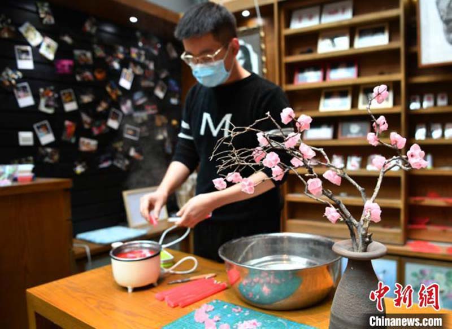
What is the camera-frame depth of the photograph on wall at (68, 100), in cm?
272.5
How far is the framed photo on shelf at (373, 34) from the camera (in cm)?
275.8
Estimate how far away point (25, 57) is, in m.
2.467
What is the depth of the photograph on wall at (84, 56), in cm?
281.8
